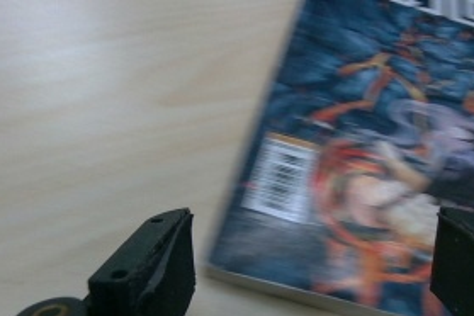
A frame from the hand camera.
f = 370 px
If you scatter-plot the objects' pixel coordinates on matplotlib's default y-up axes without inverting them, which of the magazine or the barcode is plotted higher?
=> the barcode
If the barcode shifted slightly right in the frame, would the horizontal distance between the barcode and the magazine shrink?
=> yes
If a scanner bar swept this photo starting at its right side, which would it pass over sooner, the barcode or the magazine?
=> the magazine
